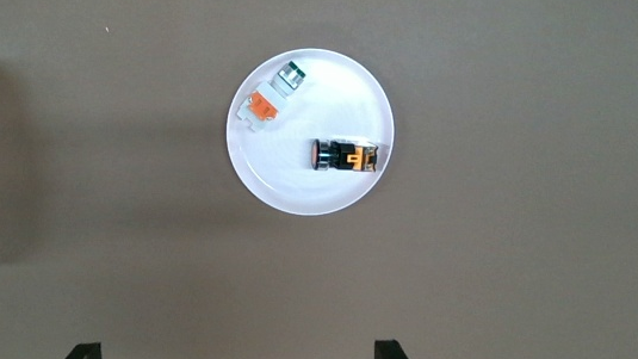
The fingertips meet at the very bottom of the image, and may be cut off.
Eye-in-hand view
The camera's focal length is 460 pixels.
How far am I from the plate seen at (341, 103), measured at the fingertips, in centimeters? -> 39.4 cm
